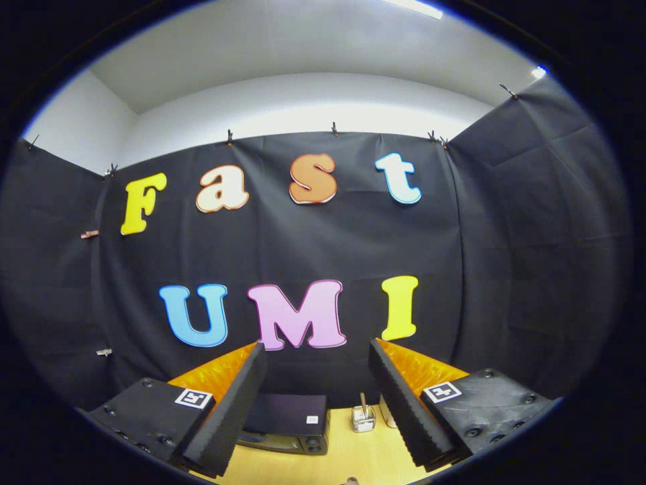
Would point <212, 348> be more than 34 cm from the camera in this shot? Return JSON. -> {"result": true}
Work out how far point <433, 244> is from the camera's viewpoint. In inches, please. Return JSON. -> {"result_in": 35.4}
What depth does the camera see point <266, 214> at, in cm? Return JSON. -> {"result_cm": 85.1}
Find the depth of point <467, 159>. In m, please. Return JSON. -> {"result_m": 0.890}
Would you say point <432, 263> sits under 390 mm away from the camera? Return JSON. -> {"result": false}
